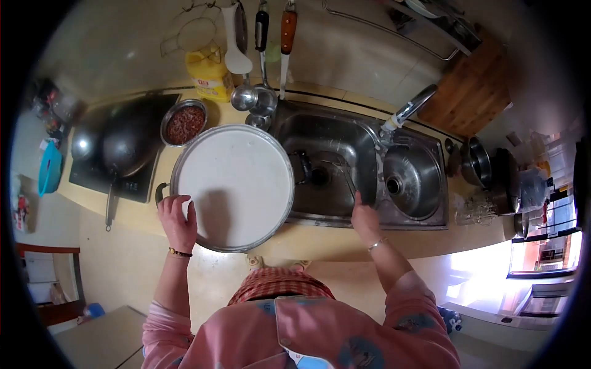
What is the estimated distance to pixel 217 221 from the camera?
45.2 centimetres

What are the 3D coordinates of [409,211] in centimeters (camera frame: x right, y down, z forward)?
(51.3, 11.9, 77.6)

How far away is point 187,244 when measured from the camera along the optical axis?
1.050ft

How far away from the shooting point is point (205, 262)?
1209 millimetres

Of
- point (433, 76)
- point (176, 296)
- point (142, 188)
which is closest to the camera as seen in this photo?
point (176, 296)

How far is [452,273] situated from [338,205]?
112.27 inches

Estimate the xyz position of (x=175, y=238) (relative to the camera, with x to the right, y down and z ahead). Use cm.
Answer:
(-24.8, 10.6, 31.2)

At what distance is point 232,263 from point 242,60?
4.076ft

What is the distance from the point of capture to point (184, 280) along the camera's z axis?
0.306 m

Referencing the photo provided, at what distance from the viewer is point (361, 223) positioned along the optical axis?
477 millimetres

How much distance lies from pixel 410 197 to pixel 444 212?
0.200 meters

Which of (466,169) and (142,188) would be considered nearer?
(142,188)

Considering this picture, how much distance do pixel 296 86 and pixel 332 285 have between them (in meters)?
1.317

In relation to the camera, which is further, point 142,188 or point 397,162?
point 397,162

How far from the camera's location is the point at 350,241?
22.24 inches

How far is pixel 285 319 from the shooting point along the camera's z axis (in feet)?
0.774

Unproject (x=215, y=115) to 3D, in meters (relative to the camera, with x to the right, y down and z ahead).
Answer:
(-0.299, -0.251, 0.594)

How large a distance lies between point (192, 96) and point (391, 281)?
2.845ft

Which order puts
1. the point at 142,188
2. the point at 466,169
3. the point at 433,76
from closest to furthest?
1. the point at 433,76
2. the point at 142,188
3. the point at 466,169

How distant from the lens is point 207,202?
1.513ft

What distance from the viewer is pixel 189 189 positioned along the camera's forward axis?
17.89 inches

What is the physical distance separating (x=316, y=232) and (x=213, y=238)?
0.952 ft

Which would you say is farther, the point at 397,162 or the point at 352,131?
the point at 397,162
